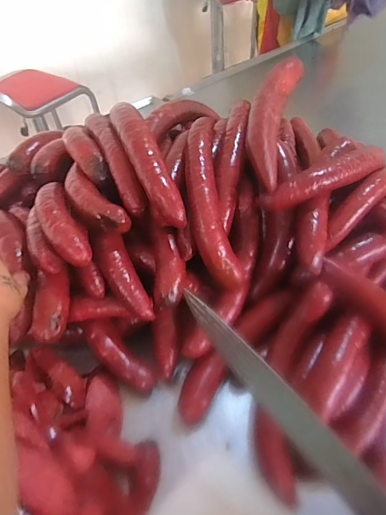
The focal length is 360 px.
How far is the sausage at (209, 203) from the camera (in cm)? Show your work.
Edge pixels: (195, 120), (227, 289)
True size ≈ 22.1 cm
Size in pixels = √((227 - 195)² + (289 - 120)²) = 172 px
Distance = focal length × true size / size in pixels = 360 × 22.1 / 172 = 46.3 cm
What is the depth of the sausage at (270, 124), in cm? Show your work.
Edge pixels: (294, 57), (263, 189)
True size ≈ 18.7 cm
Size in pixels = √((294 - 263)² + (189 - 57)²) = 136 px
Distance = focal length × true size / size in pixels = 360 × 18.7 / 136 = 49.5 cm
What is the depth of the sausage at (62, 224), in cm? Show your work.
Edge pixels: (41, 187), (83, 266)
True size ≈ 11.4 cm
Size in pixels = √((83 - 41)² + (266 - 187)²) = 89 px
Distance = focal length × true size / size in pixels = 360 × 11.4 / 89 = 46.1 cm
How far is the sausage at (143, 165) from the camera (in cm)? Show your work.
Edge pixels: (119, 103), (179, 228)
True size ≈ 17.7 cm
Size in pixels = √((179 - 119)² + (228 - 103)²) = 139 px
Distance = focal length × true size / size in pixels = 360 × 17.7 / 139 = 45.8 cm
